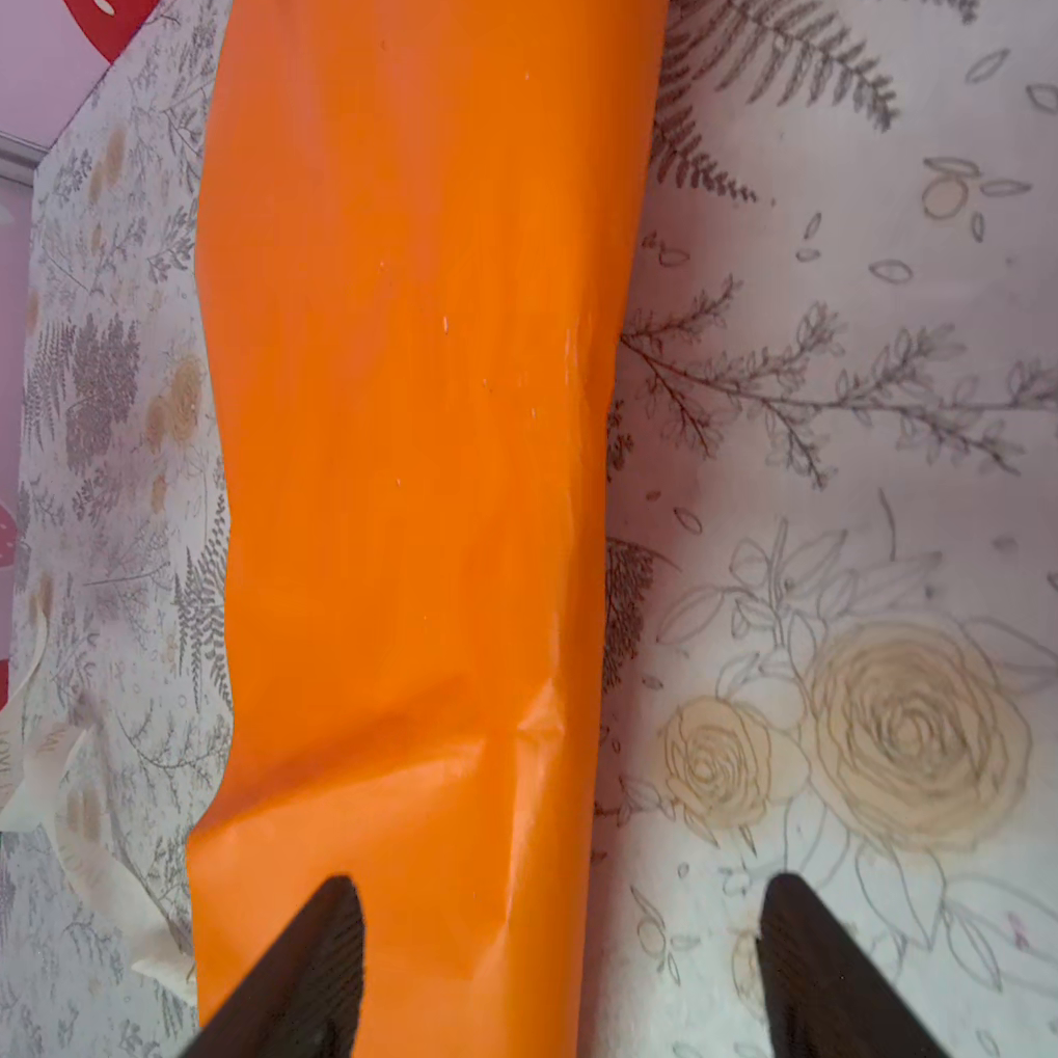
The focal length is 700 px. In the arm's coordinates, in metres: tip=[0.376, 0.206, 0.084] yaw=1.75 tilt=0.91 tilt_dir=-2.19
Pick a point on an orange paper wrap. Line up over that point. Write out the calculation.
Orange paper wrap: pixel (438, 62)
Going straight down, the gripper lands at: (776, 814)
Gap right in the picture: about -0.045 m
Gap up in the picture: about 0.151 m
Picture right, in the arm's axes = (cos(yaw), sin(yaw)) = (cos(1.75), sin(1.75)) = (-0.178, 0.984)
Picture up, in the arm's axes = (-sin(yaw), cos(yaw)) = (-0.984, -0.178)
Move = gap right * picture right + gap up * picture up = -0.045 * (-0.178, 0.984) + 0.151 * (-0.984, -0.178) = (-0.141, -0.071) m
Target = tip + move = (0.376, 0.206) + (-0.141, -0.071) = (0.235, 0.135) m
Distance to move = sqrt((-0.141)^2 + (-0.071)^2) = 0.158 m
Already lined up (within 0.02 m)? 0.158 >= 0.02, so no
